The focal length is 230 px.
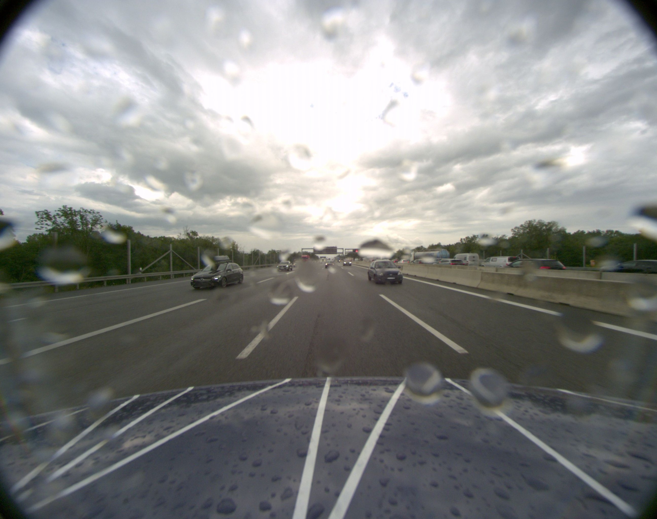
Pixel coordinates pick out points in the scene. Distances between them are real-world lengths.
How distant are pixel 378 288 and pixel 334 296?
344 cm

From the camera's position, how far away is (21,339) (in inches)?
214

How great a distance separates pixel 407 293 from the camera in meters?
10.5

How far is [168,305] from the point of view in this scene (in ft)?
30.2

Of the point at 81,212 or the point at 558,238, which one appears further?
the point at 558,238

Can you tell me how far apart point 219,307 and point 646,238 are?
8075 cm

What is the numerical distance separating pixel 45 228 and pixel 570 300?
78.7 meters

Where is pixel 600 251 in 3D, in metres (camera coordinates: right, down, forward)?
(86.09, -3.43, 73.29)

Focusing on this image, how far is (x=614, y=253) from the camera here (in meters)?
61.4

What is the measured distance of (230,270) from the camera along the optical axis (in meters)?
15.1

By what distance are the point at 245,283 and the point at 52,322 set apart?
10702mm

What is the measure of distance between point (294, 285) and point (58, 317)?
994 cm

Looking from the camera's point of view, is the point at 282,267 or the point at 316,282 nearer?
the point at 316,282

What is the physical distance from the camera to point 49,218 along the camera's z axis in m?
48.7

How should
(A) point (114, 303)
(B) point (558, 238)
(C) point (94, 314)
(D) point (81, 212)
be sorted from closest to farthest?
(C) point (94, 314)
(A) point (114, 303)
(D) point (81, 212)
(B) point (558, 238)

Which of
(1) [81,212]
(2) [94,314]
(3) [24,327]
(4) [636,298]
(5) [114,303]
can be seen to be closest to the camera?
(4) [636,298]

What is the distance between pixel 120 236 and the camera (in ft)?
151

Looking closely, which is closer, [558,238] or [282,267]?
[282,267]

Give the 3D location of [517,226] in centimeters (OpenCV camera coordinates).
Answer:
(6508, -1242, 7998)

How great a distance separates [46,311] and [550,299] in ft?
58.5

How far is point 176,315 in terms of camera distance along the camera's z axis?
743 centimetres

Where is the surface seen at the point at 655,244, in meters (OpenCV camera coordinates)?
(66.42, -3.65, 47.12)

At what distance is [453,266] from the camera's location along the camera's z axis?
2151 cm
